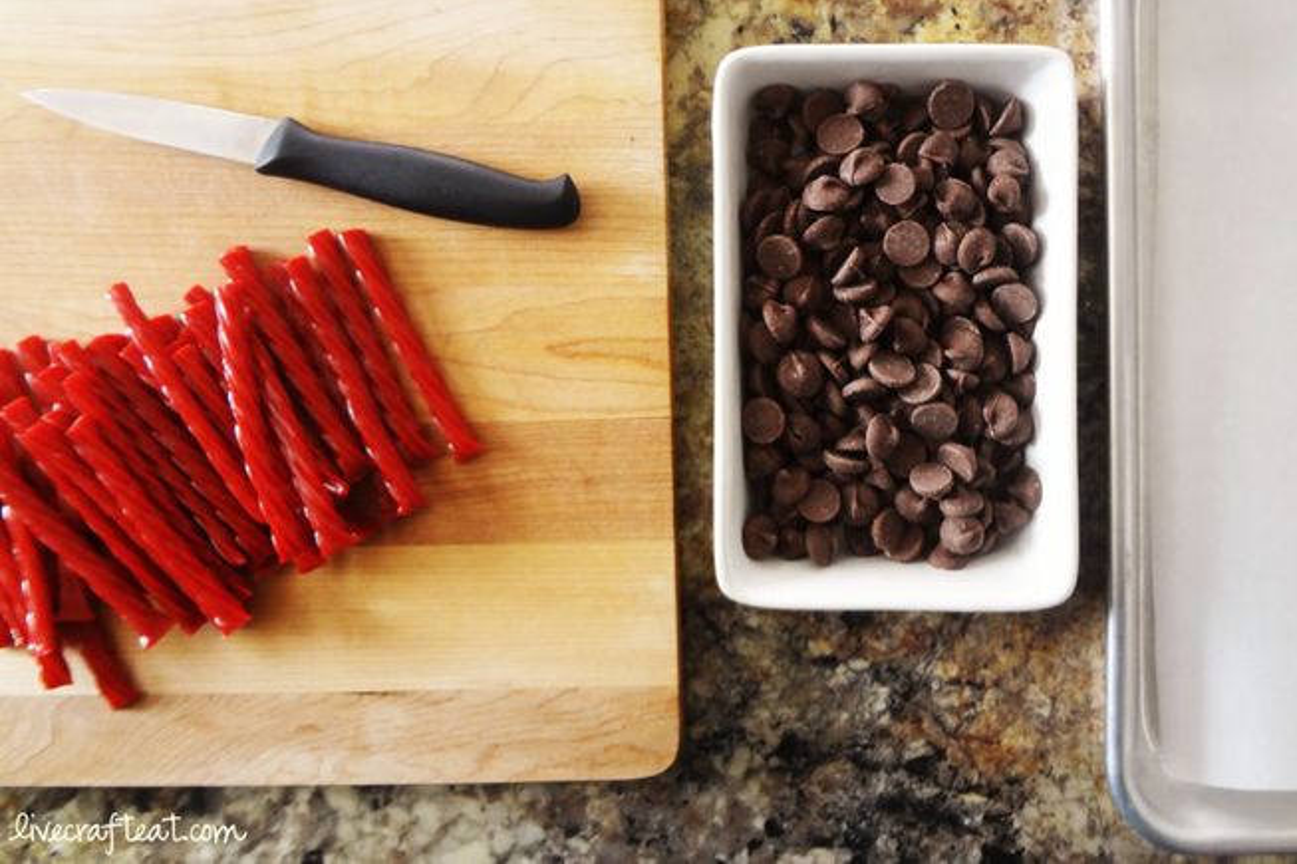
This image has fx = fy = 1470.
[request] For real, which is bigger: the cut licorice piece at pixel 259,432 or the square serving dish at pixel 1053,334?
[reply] square serving dish
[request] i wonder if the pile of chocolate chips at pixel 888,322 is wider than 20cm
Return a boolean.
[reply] false
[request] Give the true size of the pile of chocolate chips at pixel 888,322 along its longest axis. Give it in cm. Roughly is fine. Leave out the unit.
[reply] 16
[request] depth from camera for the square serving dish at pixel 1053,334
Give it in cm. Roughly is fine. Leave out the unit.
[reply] 48
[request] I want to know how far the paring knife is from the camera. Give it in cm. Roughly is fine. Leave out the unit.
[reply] 49
